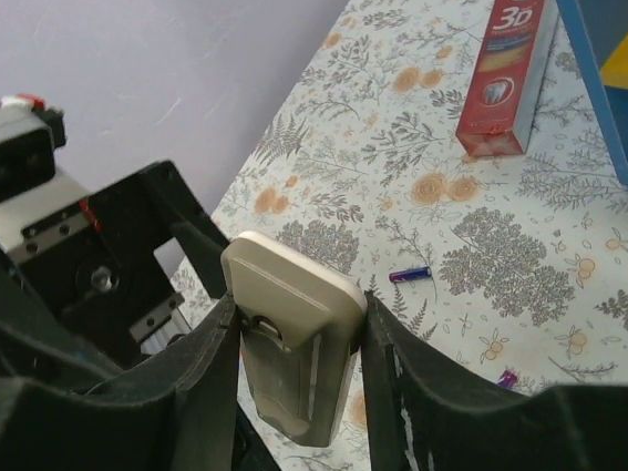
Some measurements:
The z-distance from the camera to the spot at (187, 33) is 26.5 inches.
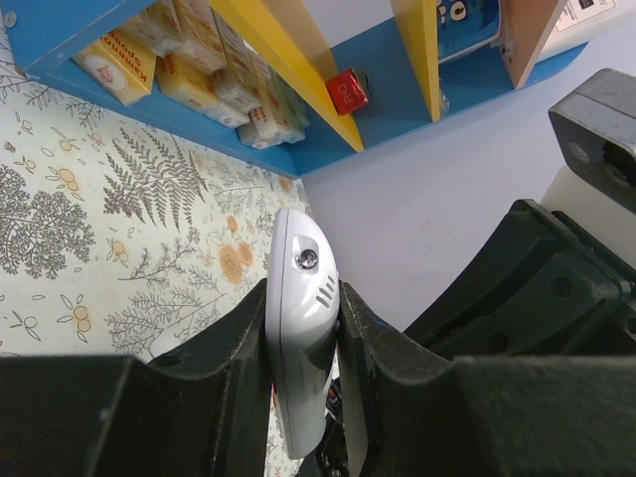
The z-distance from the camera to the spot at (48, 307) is 8.8 inches.
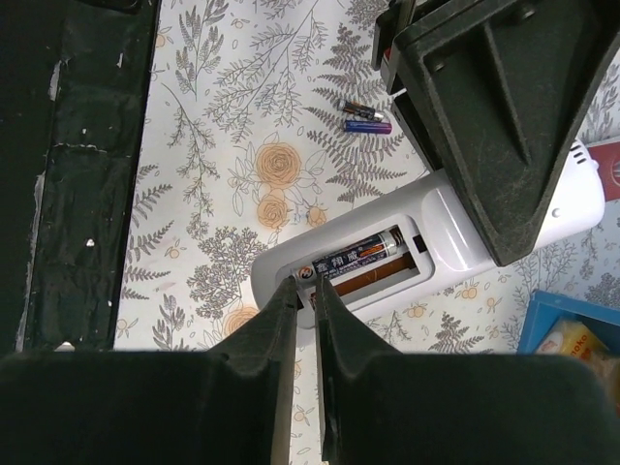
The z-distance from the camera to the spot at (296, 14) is 12.8 inches.
